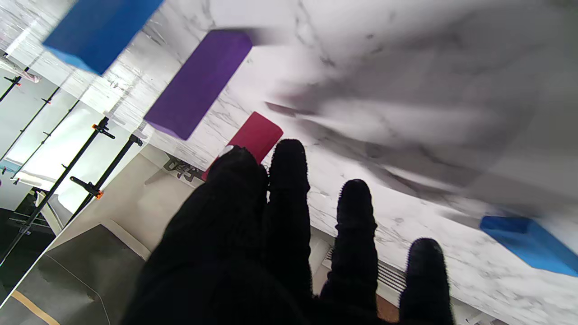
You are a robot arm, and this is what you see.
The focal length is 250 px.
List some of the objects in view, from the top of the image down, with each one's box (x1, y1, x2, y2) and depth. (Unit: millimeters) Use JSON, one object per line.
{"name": "blue block", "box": [43, 0, 163, 75], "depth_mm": 55}
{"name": "purple block", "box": [144, 30, 252, 139], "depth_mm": 82}
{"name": "blue block", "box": [480, 216, 578, 277], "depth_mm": 102}

